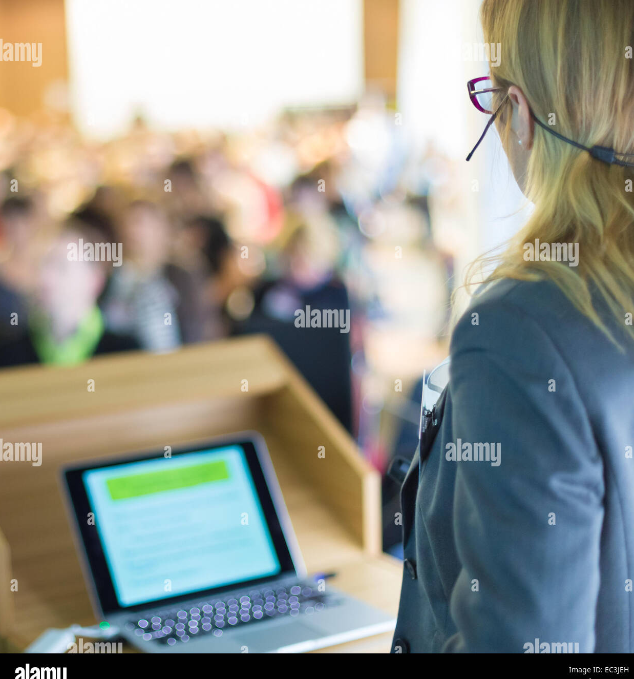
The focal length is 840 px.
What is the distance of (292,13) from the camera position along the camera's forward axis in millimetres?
10380

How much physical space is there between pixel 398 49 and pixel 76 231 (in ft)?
25.8

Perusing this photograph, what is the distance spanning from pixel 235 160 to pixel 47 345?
17.3ft

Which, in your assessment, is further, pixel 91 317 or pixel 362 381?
pixel 362 381

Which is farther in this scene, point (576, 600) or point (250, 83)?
point (250, 83)

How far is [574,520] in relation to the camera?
66 centimetres

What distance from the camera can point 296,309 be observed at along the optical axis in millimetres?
3560

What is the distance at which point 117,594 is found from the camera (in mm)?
1276

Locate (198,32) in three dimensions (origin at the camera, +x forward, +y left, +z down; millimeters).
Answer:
(10393, 1455, -3765)

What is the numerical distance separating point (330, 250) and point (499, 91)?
314 centimetres

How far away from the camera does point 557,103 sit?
74cm

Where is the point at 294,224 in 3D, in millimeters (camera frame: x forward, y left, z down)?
(4093, 108, -555)

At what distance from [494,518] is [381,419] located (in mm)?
3085

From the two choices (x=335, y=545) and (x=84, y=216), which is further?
(x=84, y=216)

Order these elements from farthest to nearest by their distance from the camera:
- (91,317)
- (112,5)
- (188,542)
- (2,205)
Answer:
(112,5), (2,205), (91,317), (188,542)

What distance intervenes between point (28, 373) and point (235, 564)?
50 centimetres

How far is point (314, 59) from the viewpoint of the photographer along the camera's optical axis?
10.6 m

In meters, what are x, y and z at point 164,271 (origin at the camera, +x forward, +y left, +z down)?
(3.58, 0.64, -0.29)

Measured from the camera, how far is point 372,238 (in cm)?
468

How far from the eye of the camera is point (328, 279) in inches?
142

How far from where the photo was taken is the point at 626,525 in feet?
2.27

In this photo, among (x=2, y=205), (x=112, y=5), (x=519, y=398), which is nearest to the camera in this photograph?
(x=519, y=398)

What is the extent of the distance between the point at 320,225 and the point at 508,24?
3247 millimetres
